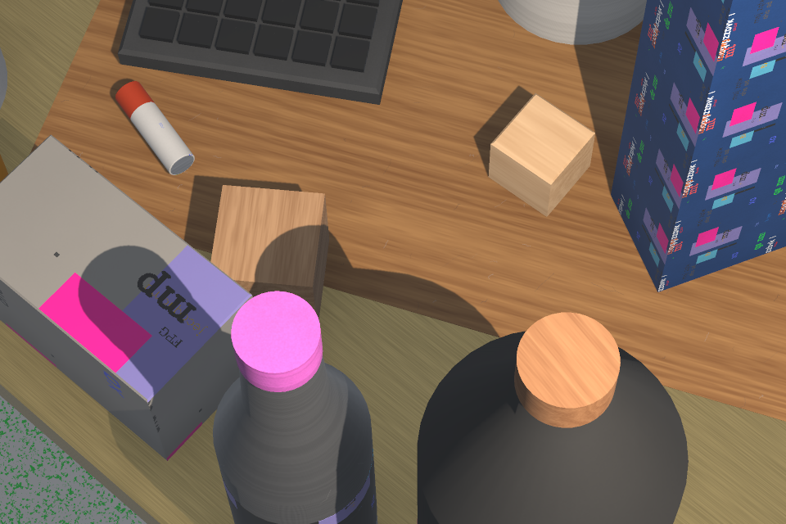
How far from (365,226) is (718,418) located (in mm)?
187

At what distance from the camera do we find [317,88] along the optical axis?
965 mm

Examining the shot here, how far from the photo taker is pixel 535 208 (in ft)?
3.094

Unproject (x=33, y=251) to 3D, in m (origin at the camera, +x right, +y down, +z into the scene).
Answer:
(-0.155, -0.004, 0.857)

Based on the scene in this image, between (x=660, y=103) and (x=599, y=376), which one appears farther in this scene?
(x=660, y=103)

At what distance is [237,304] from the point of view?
0.845m

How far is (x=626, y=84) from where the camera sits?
0.973 m

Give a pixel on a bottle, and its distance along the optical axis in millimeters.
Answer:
[292, 424], 703 millimeters

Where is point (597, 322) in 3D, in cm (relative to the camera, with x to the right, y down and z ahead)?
(5.9, 1.8, 58.0)

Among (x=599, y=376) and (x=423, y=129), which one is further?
(x=423, y=129)

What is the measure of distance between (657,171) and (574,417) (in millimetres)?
302

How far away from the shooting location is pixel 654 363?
35.82 inches

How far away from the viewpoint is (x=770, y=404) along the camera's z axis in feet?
2.954

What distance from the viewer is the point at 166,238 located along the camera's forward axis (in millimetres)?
859

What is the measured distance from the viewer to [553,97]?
3.185 ft

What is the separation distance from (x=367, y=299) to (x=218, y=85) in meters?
0.137

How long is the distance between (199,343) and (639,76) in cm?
21.7

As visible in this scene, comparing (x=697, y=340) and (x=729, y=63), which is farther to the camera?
(x=697, y=340)
